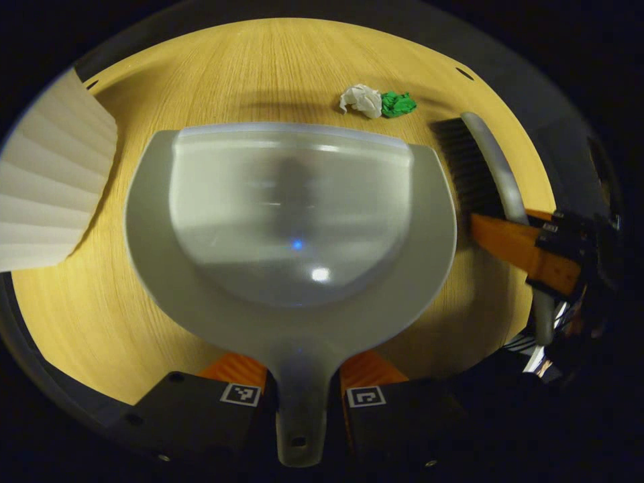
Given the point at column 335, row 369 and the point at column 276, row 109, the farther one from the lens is the point at column 276, row 109.
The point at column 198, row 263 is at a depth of twelve centimetres.
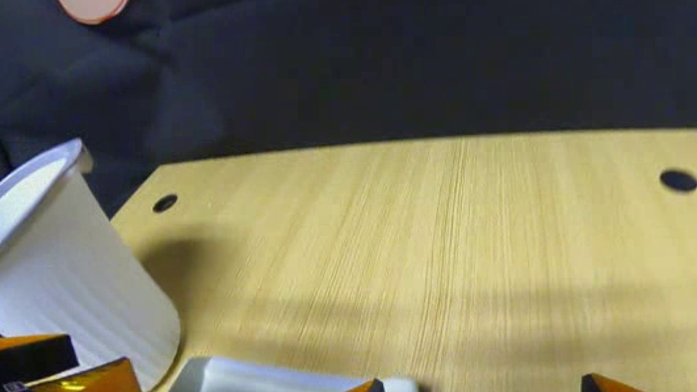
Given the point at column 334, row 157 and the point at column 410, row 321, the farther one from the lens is the point at column 334, row 157.
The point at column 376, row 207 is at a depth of forty-nine centimetres.
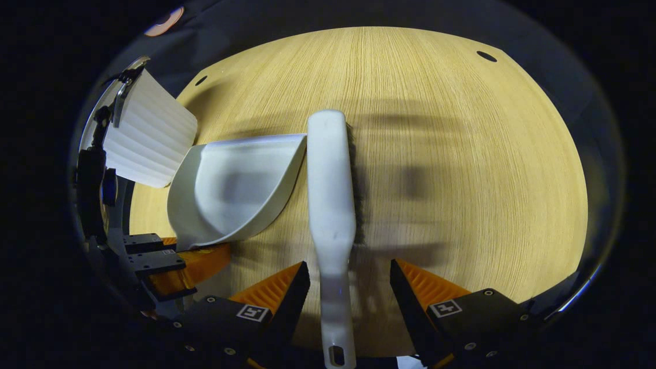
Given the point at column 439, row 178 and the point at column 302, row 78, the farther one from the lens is the point at column 302, row 78.
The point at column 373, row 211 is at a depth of sixteen centimetres.
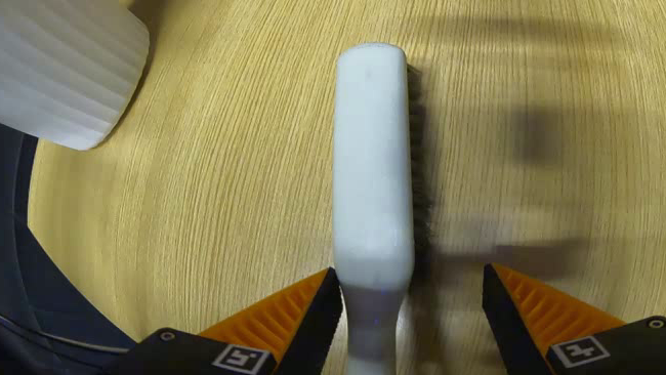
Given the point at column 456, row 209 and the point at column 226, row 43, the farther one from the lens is the point at column 226, row 43.
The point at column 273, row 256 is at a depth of nineteen centimetres.
